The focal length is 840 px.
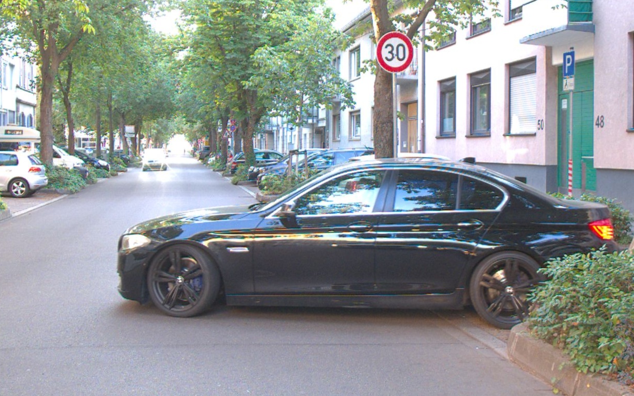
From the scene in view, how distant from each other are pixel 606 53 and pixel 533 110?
4342 mm

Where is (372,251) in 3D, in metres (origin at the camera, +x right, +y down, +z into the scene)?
(0.50, 0.45, 7.51)

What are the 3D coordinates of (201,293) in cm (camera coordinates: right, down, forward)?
(-108, 84, 781)

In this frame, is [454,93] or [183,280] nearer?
[183,280]

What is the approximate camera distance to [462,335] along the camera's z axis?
7.36 metres

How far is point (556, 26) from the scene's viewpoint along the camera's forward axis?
19.2 m

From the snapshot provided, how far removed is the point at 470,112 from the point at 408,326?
66.3 ft

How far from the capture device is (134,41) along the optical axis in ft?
119

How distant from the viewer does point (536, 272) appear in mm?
7477

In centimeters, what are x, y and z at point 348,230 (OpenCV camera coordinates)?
(29, 28, 758)

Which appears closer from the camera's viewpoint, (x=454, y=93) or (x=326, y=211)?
(x=326, y=211)

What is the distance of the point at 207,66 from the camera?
47088mm

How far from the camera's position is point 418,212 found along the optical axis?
7607 millimetres

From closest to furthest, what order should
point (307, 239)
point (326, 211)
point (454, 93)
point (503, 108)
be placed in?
point (307, 239) < point (326, 211) < point (503, 108) < point (454, 93)

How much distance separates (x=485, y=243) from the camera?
7.45 m

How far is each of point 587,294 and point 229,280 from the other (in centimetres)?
317

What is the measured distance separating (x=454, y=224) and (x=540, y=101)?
15.0m

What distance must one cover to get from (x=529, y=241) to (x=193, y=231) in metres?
3.01

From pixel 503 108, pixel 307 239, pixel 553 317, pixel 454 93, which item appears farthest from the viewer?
pixel 454 93

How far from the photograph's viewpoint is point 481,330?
747cm

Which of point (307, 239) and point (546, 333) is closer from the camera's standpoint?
point (546, 333)

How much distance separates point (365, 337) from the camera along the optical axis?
7159 millimetres

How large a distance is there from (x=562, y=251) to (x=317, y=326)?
7.46 ft
